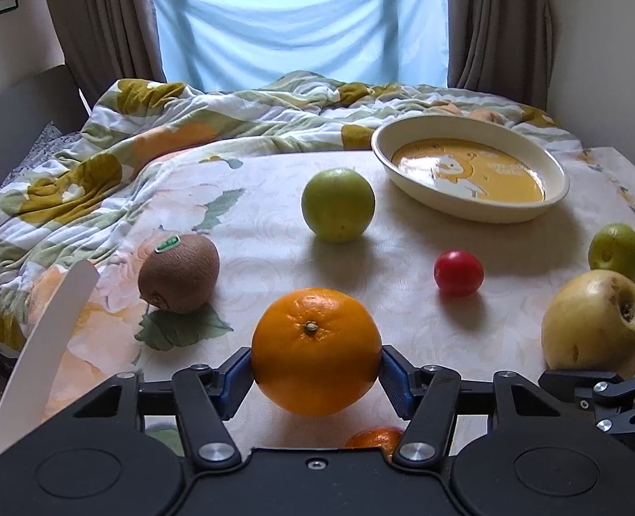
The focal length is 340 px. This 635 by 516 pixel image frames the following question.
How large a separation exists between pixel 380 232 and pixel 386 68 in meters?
1.406

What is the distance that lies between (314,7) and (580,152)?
1.286m

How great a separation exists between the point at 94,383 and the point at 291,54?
1.511 m

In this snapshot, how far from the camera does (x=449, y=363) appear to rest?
0.173 metres

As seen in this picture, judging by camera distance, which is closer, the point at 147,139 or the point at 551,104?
the point at 147,139

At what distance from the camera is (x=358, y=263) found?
0.776 ft

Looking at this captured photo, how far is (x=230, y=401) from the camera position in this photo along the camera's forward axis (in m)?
0.104

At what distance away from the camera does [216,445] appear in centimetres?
6.0

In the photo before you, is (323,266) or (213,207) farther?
(213,207)

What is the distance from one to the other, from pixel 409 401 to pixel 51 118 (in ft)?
5.211

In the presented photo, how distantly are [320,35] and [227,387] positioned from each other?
60.76 inches

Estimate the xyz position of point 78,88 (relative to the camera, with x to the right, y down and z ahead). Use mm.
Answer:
(-1116, -814, 1160)

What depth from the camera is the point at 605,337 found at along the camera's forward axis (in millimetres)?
117

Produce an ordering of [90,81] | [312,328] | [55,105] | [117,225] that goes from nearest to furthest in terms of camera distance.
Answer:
1. [312,328]
2. [117,225]
3. [55,105]
4. [90,81]

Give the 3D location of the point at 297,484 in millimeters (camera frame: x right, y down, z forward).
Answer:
(-4, 40, 51)

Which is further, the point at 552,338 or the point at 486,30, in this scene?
the point at 486,30

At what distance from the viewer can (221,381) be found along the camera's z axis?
0.102m

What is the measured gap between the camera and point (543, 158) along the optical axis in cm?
29.2

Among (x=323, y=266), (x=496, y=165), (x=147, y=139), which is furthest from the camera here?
(x=147, y=139)

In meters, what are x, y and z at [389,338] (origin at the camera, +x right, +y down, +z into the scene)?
(0.041, 0.046, 0.190)

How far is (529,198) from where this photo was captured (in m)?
0.270

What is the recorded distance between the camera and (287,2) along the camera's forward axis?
115.8 centimetres

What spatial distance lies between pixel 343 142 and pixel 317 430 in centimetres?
67.2
